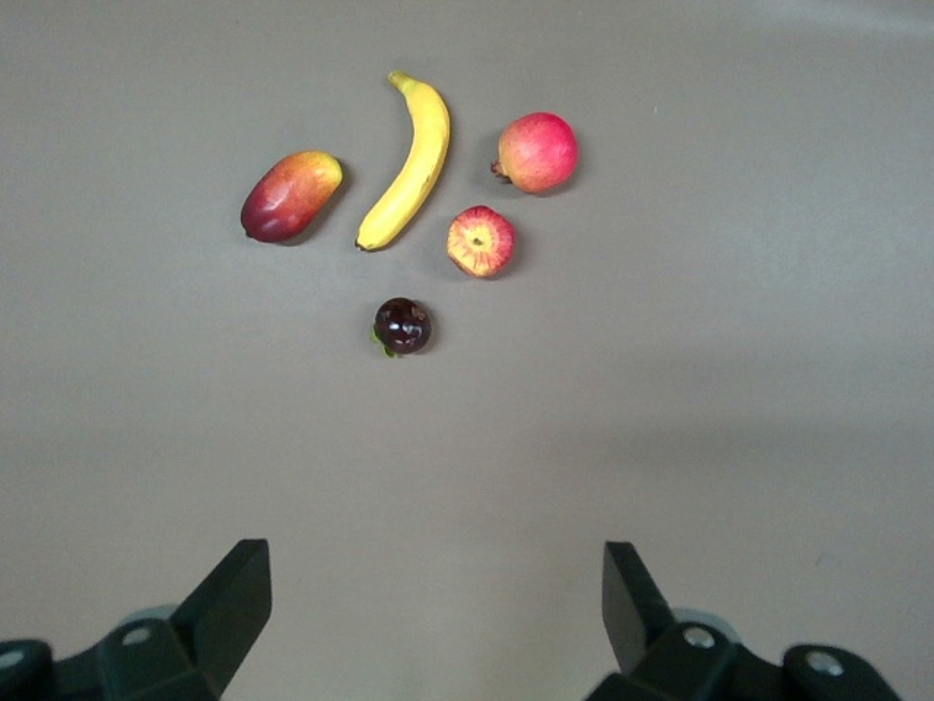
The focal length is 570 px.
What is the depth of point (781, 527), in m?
0.633
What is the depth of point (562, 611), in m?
0.663
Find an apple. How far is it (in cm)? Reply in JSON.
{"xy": [480, 241], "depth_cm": 56.1}
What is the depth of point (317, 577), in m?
0.681
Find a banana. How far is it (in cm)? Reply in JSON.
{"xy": [409, 159], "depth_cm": 58.4}
